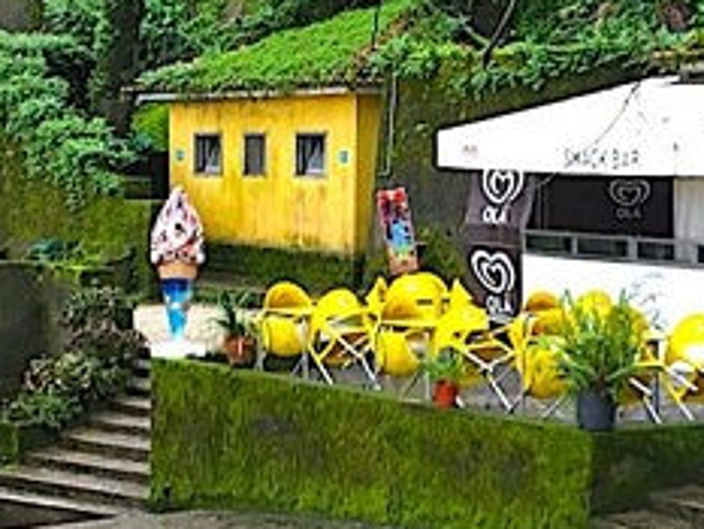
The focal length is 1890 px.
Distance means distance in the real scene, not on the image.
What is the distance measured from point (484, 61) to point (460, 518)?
22.0 ft

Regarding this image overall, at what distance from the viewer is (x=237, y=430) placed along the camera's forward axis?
1405 centimetres

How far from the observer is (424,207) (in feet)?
59.2

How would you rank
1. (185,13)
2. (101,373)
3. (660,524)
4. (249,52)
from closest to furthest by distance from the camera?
(660,524)
(101,373)
(249,52)
(185,13)

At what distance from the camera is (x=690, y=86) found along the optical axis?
1356cm

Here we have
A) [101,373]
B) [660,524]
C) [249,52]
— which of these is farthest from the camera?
[249,52]

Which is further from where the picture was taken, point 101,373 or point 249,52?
point 249,52

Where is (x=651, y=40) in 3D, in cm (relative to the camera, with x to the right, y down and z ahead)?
(267, -199, 1699)

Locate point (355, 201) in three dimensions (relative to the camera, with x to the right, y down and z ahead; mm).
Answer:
(29, -612, 18421)

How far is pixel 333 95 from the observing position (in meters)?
18.5

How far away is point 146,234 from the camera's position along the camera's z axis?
20.4 m

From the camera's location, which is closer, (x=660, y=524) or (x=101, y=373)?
(x=660, y=524)

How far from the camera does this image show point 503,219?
16.3m

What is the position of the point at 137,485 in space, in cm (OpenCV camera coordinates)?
(-173, 178, 1517)

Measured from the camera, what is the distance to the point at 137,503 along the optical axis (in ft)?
48.7

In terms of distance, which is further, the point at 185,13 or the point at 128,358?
the point at 185,13

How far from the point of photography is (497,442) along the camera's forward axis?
11778 millimetres

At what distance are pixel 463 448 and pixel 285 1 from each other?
12.3 meters

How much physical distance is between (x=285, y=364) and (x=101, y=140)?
7.99 m

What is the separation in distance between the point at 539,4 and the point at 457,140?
8.86m

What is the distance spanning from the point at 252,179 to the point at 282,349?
5.47 meters

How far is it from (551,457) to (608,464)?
391 millimetres

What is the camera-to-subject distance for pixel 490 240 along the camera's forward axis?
54.6 ft
